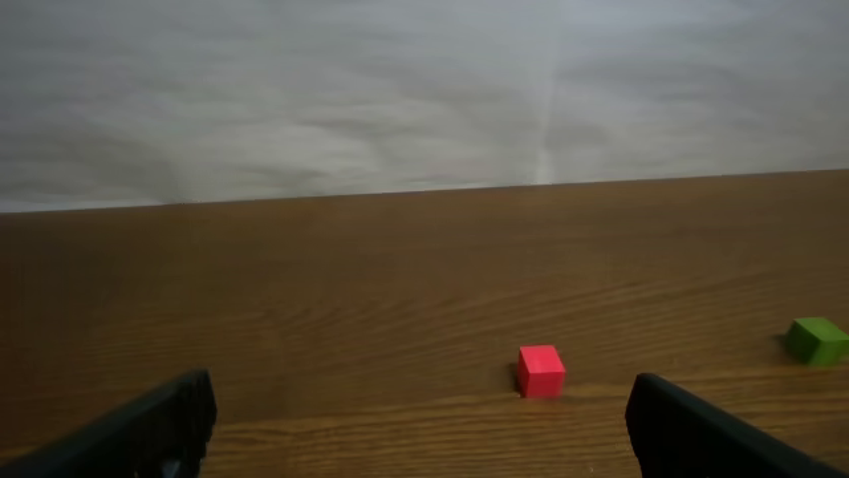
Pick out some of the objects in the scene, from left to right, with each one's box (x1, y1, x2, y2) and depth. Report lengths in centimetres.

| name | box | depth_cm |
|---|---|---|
| red cube | [517, 345, 566, 398] | 30.4 |
| green cube | [785, 317, 849, 366] | 33.4 |

